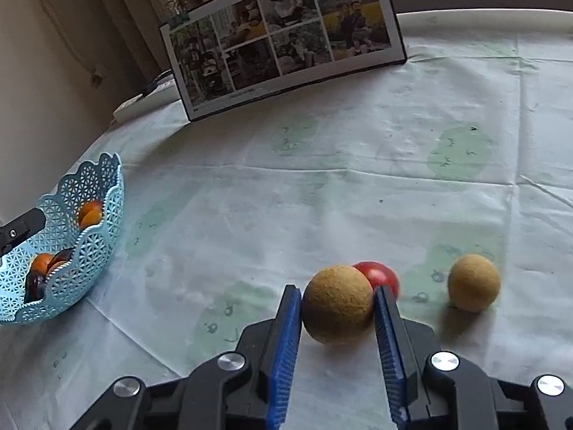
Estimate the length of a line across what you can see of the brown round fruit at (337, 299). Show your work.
True size ≈ 2.6 cm
Edge pixels: (337, 265), (337, 340)
Size in pixels = 340 − 265 = 75 px
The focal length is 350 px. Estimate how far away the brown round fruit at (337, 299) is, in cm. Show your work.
Distance from the camera = focal length × true size ÷ size in pixels = 350 × 2.6 ÷ 75 = 12.1 cm
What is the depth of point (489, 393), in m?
0.064
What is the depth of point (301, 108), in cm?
35.5
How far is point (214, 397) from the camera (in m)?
0.063
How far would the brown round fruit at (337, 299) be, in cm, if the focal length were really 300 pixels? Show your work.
Distance from the camera = focal length × true size ÷ size in pixels = 300 × 2.6 ÷ 75 = 10.4 cm
